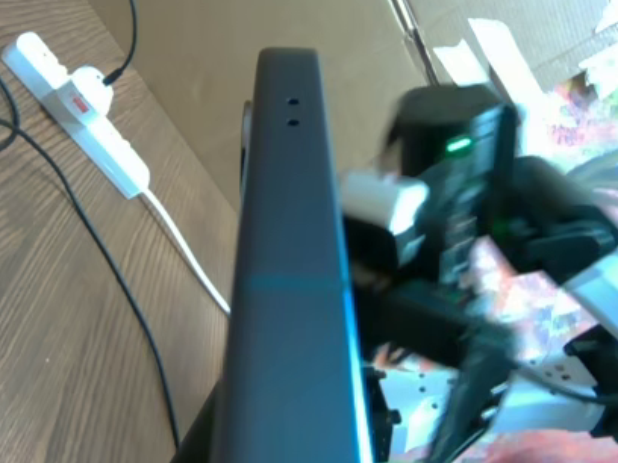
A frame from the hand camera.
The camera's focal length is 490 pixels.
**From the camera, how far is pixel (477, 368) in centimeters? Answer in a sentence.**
Its depth is about 23.7 centimetres.

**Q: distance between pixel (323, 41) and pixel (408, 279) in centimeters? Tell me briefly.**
About 64.9 centimetres.

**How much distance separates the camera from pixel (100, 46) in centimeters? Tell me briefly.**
Close to 71.6 centimetres.

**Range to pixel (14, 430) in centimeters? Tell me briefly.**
Roughly 28.3 centimetres.

